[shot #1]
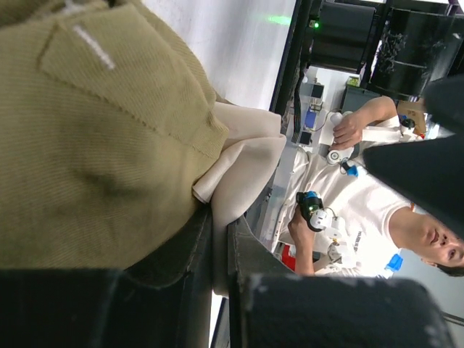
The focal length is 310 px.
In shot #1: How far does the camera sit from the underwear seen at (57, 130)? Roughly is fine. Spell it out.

five centimetres

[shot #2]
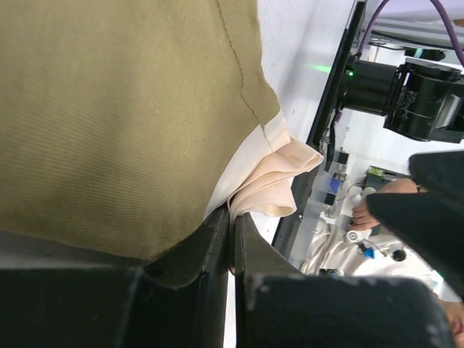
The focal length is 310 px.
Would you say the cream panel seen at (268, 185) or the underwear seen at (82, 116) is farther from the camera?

the cream panel

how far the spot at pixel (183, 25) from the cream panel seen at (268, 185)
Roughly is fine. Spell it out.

nine centimetres

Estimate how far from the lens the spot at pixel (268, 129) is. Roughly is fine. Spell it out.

thirteen centimetres

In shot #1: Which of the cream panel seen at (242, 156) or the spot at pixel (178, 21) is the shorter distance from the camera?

the spot at pixel (178, 21)

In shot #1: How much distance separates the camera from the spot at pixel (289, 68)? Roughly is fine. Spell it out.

thirty centimetres

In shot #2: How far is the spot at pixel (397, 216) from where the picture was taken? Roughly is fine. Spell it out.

eighteen centimetres

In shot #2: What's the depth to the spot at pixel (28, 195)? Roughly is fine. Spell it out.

five centimetres

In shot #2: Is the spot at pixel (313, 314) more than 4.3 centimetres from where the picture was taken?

nope

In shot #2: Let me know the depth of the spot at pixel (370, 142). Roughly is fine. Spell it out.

two hundred twenty centimetres

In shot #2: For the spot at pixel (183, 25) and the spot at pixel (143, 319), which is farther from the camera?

the spot at pixel (183, 25)

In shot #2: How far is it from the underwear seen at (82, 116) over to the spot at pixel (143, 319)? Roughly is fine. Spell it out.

four centimetres

